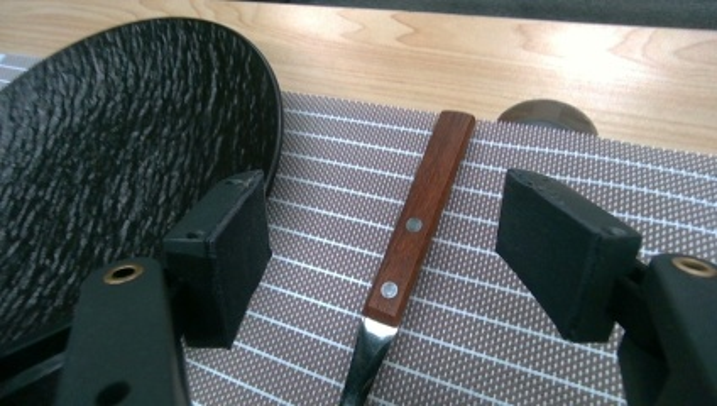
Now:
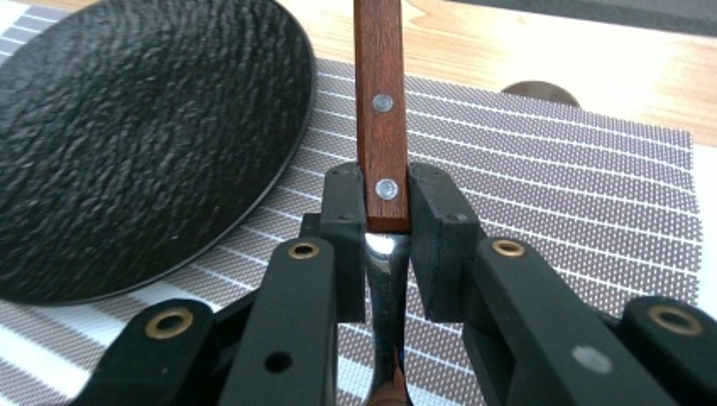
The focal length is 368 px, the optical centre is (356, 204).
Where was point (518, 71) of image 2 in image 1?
[521, 90]
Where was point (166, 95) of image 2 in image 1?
[130, 147]
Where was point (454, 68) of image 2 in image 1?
[446, 91]
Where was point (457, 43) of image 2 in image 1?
[449, 61]
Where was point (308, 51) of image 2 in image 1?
[274, 91]
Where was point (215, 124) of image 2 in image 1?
[179, 179]
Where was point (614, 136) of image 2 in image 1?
[638, 169]
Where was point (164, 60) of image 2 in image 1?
[129, 107]
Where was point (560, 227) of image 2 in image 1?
hidden
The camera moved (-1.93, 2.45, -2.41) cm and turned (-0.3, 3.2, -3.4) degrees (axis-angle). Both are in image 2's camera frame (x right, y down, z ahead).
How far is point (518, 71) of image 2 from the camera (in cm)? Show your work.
Same point in image 1: (521, 90)
Lens distortion: small
Corrected for the turn = (521, 90) rotated by (0.3, -3.2, 3.4) degrees = (503, 100)
Disparity in y = 100 - 71 = 29 px
Pixels from centre = 100 - 204 = -104 px
Depth = (focal length * move down - pixels from centre * move ahead) / disparity = (368 * 2.45 - (-104) * (-2.41)) / 29 = (901.6 - 250.64) / 29 = 650.96 / 29 = 22.4 cm
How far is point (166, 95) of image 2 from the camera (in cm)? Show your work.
Same point in image 1: (130, 147)
Lens distortion: small
Corrected for the turn = (130, 147) rotated by (0.3, -3.2, 3.4) degrees = (104, 128)
Disparity in x = 104 - 166 = -62 px
Pixels from centre = 104 - 356 = -252 px
Depth = (focal length * move right - pixels from centre * move ahead) / disparity = (368 * (-1.93) - (-252) * (-2.41)) / (-62) = (-710.24 - 607.32) / (-62) = -1317.56 / (-62) = 21.3 cm
